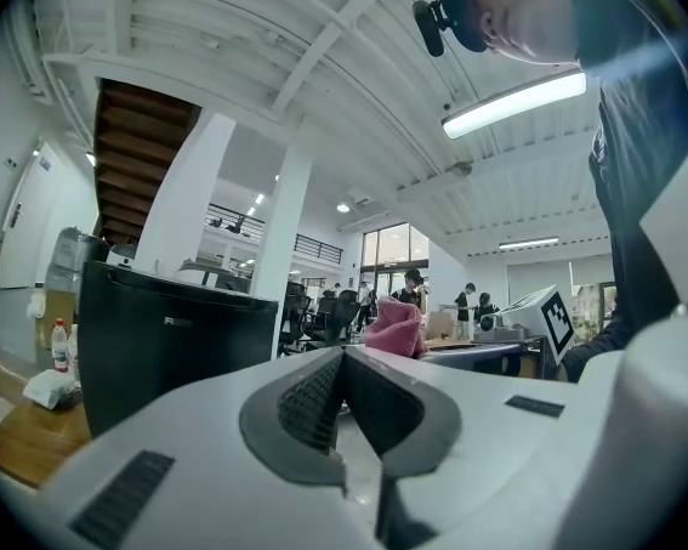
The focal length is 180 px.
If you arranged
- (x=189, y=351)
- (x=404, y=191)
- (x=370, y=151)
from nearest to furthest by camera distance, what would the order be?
(x=189, y=351), (x=370, y=151), (x=404, y=191)

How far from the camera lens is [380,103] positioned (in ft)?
4.13

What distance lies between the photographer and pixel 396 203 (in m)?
2.52

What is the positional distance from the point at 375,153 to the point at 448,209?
67.66 inches

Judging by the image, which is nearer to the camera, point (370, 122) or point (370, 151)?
point (370, 122)

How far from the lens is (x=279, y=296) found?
4.403ft

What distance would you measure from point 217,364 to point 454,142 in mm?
2478

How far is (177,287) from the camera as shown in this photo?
293 millimetres

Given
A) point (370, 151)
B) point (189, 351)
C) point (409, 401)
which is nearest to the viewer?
point (409, 401)

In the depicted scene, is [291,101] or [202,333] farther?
[291,101]

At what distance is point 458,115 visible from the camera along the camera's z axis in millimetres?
950

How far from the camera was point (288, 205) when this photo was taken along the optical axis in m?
1.40

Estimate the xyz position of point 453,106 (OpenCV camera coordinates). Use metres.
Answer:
(1.004, -1.491, 1.109)

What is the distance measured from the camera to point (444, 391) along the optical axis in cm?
6.6

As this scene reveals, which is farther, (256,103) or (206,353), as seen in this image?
(256,103)

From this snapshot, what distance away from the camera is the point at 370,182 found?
7.093 feet

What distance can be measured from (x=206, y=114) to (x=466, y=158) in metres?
2.80

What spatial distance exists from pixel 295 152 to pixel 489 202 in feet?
9.64

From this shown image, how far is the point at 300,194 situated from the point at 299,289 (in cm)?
135.7

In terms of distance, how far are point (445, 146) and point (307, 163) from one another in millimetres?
1528

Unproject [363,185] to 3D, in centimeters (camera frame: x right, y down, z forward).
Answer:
(25.7, -116.1, 219.8)

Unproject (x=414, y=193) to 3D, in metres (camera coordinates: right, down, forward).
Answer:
(1.001, -1.134, 2.344)

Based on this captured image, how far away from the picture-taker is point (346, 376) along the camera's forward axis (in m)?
0.11
